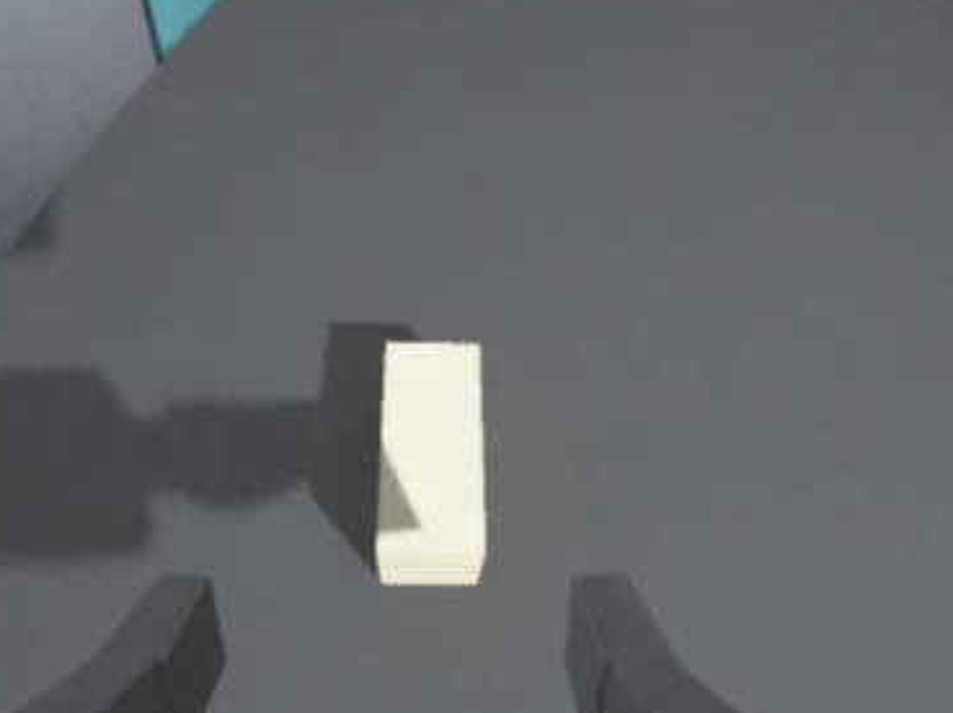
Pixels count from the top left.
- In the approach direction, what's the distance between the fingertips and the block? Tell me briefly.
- 0.074 metres forward.
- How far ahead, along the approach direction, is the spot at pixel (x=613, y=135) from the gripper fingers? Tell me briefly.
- Close to 0.238 metres.
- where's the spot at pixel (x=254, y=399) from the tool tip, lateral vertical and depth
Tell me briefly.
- Move 0.055 metres to the left, 0.005 metres up and 0.120 metres forward.
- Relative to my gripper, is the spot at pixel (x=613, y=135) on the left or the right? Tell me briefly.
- That's right.
